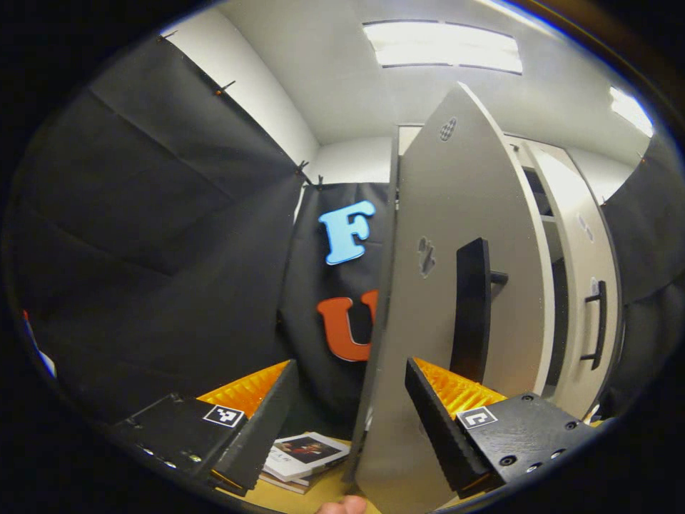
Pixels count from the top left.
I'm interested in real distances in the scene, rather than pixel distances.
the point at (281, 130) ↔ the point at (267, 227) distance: 1.2 meters.
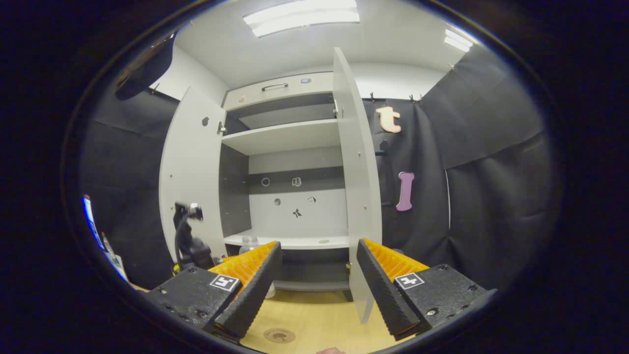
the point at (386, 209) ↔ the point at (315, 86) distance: 0.9 meters.
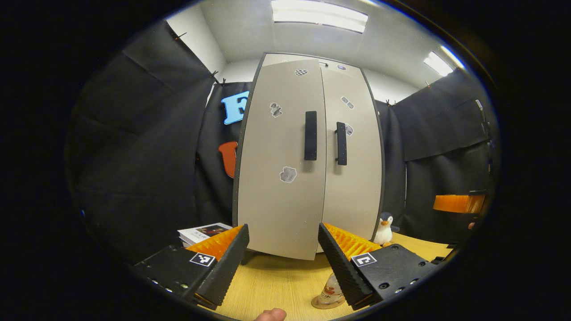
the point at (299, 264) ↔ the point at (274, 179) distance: 0.4 meters.
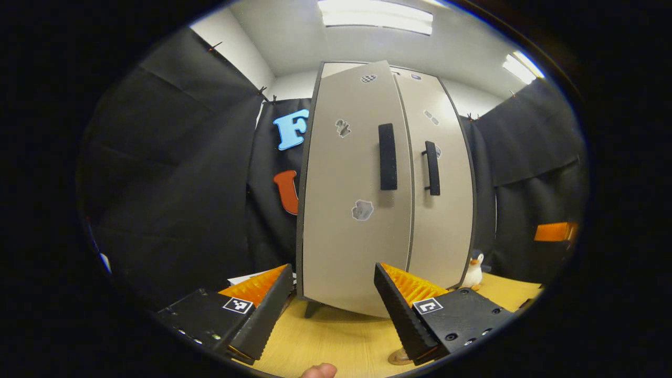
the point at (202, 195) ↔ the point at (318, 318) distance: 0.8 meters.
